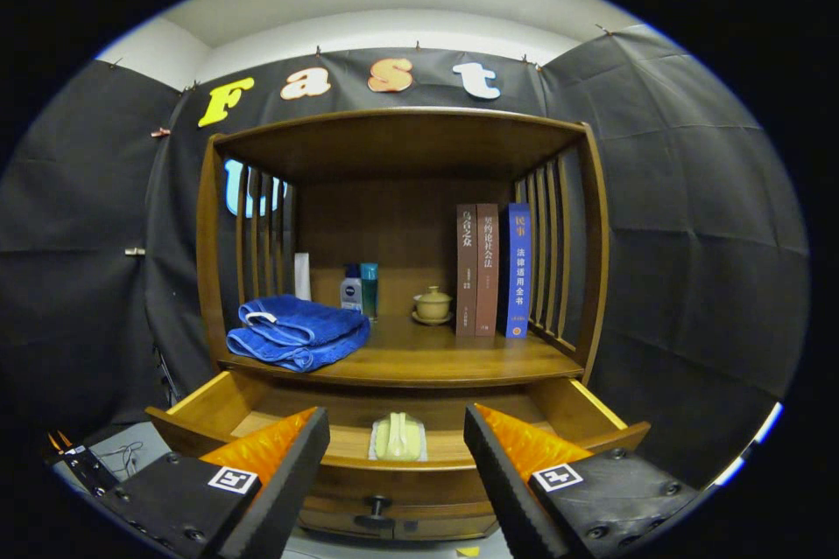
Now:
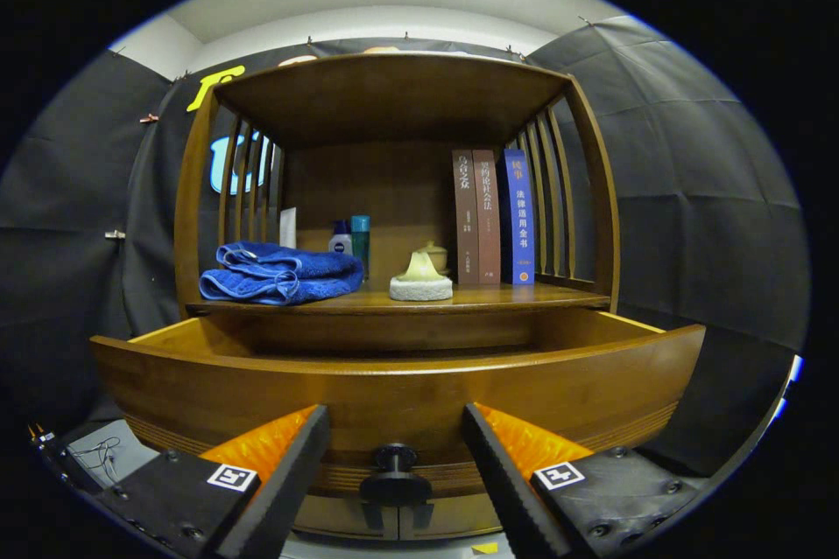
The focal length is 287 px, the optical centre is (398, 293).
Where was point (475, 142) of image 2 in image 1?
[484, 179]
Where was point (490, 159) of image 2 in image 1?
[494, 214]
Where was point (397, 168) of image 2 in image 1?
[406, 208]
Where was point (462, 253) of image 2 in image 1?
[461, 308]
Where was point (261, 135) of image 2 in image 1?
[271, 177]
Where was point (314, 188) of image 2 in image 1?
[326, 225]
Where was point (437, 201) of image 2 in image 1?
[442, 243]
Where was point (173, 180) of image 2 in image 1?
[188, 197]
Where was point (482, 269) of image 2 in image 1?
[479, 322]
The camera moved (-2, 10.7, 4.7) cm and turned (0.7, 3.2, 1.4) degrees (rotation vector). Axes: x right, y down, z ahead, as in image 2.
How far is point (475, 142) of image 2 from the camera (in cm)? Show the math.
In image 1: (484, 179)
Lens distortion: too large to triangulate
Depth by eye ≈ 56.4 cm
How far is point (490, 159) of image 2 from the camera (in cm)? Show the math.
In image 1: (494, 214)
Lens distortion: too large to triangulate
Depth by eye ≈ 42.4 cm
